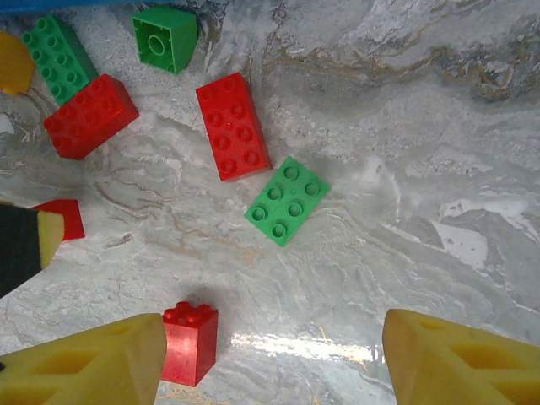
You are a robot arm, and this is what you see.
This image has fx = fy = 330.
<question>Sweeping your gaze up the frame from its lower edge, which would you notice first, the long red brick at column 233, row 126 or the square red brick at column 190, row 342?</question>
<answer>The square red brick.</answer>
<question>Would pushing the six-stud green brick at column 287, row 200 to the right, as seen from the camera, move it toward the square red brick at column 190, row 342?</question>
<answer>No.</answer>
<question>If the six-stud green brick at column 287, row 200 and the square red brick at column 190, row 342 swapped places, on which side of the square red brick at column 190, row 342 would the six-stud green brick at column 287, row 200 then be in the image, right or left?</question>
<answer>Left.</answer>
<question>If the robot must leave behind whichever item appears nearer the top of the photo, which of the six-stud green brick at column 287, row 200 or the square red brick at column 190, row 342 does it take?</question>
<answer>The square red brick.</answer>
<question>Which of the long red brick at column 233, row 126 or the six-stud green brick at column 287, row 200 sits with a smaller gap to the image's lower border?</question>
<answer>The six-stud green brick.</answer>
